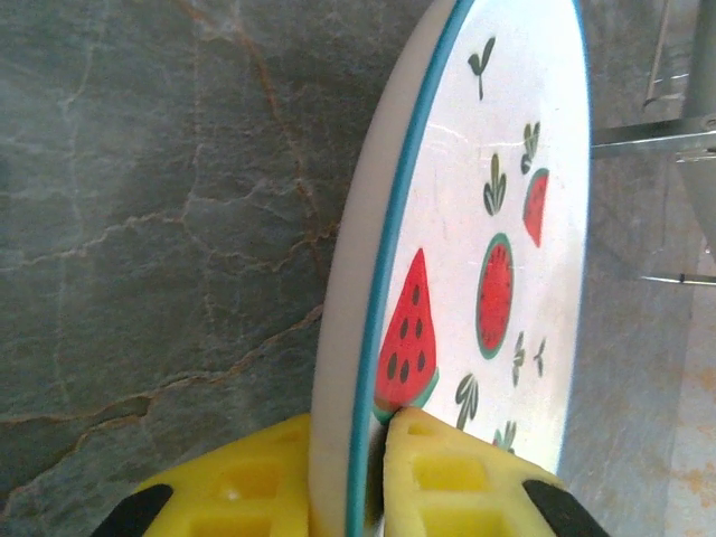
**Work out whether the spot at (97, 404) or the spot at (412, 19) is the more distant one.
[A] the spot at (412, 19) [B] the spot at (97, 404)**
A

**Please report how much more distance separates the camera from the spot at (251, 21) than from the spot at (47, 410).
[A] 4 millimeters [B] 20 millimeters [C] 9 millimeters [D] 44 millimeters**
B

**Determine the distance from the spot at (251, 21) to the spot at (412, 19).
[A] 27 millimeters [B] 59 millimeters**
B

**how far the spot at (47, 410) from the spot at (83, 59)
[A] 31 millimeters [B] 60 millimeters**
B

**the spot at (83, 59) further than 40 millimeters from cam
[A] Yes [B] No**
A

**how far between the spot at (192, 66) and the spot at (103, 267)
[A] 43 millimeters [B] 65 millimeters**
A

